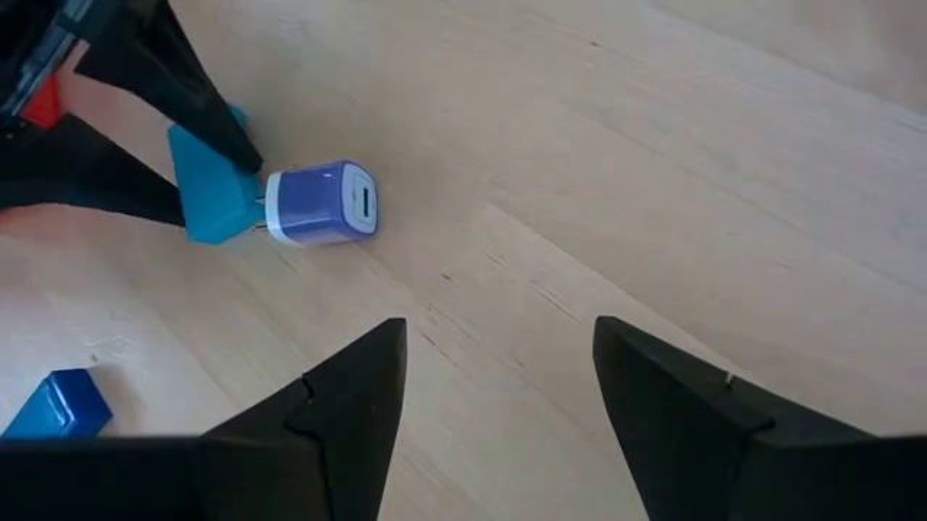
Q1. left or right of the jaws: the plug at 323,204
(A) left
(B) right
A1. (A) left

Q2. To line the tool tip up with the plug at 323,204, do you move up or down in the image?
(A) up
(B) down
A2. (A) up

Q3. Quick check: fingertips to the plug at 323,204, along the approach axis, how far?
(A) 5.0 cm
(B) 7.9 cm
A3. (B) 7.9 cm

